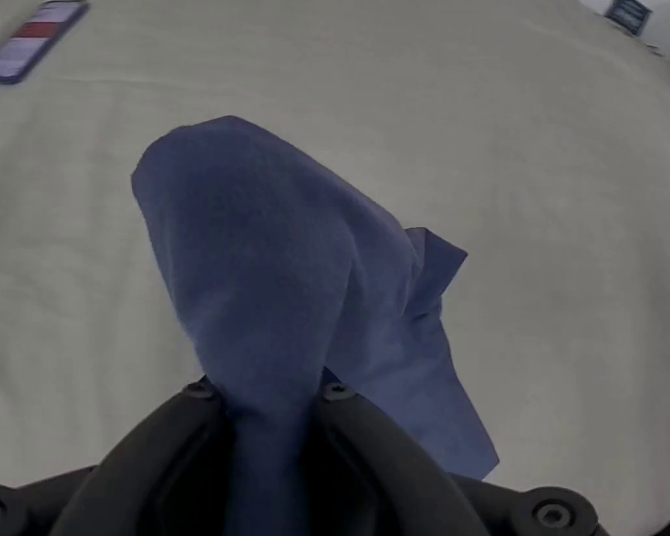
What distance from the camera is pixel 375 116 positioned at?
340 mm

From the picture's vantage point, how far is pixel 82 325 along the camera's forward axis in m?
0.21

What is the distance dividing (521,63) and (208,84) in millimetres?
456

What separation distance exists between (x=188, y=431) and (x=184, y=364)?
167 millimetres

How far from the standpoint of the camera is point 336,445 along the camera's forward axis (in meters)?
0.08

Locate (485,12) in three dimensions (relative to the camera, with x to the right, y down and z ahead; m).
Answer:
(0.288, -0.429, 0.513)

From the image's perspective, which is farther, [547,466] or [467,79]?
[467,79]

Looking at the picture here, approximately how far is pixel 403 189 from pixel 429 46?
246 millimetres

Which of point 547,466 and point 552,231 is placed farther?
point 552,231

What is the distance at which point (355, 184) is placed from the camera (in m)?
0.30

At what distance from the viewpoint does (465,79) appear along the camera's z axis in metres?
0.40

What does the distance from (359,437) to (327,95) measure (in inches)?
13.08

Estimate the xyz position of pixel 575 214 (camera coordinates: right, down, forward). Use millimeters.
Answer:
(274, -48, 363)

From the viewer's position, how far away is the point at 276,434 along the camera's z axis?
9.4 cm

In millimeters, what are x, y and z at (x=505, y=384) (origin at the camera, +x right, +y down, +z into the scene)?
(139, 97, 276)

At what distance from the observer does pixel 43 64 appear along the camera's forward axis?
0.918 ft

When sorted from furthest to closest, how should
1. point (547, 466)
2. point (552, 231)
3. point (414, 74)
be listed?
point (414, 74), point (552, 231), point (547, 466)

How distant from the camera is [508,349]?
0.29m

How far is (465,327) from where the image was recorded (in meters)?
0.28

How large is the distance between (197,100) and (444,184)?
0.806 feet

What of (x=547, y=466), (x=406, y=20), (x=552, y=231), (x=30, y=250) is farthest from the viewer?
(x=406, y=20)

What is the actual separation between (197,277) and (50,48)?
0.43m

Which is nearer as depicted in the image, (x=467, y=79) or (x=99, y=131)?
(x=99, y=131)
